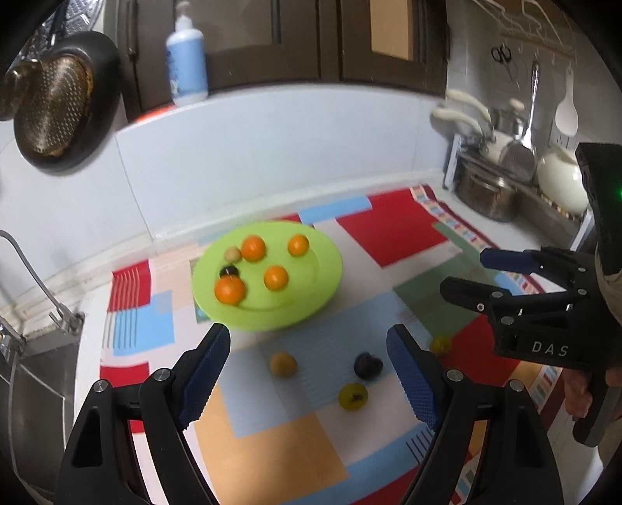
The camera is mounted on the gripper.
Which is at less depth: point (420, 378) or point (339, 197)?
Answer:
point (420, 378)
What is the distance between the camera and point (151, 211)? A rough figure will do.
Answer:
approx. 0.33 meters
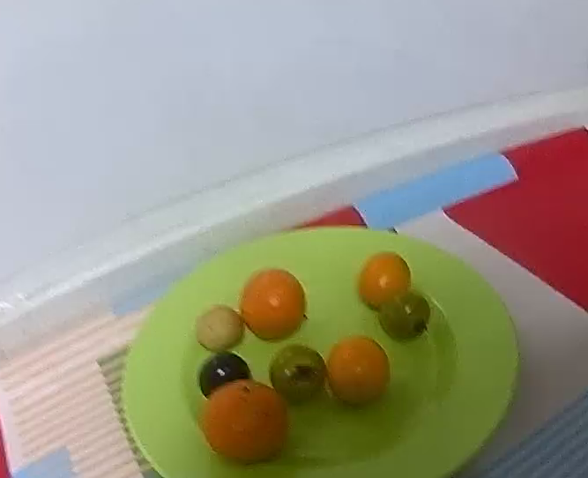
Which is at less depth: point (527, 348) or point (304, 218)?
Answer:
point (527, 348)
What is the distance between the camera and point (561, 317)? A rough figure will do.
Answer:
approx. 0.30 meters
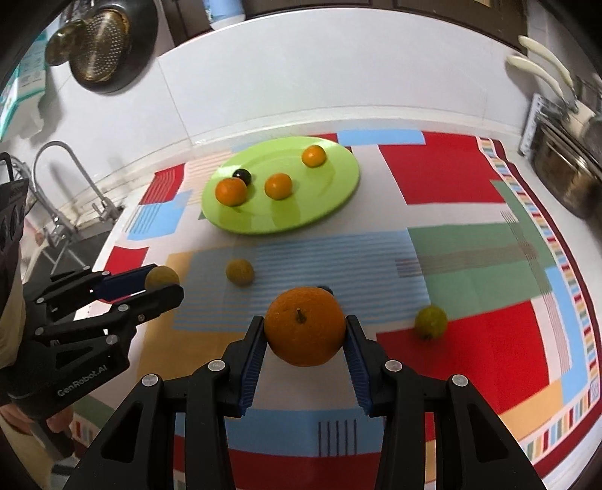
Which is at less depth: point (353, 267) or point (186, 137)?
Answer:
point (353, 267)
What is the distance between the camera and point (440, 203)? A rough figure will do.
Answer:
approx. 0.25 meters
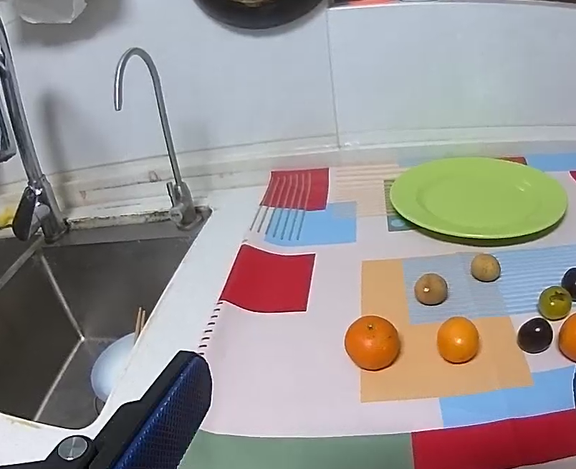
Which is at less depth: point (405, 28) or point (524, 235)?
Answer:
point (524, 235)
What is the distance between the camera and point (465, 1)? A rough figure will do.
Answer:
approx. 0.50 meters
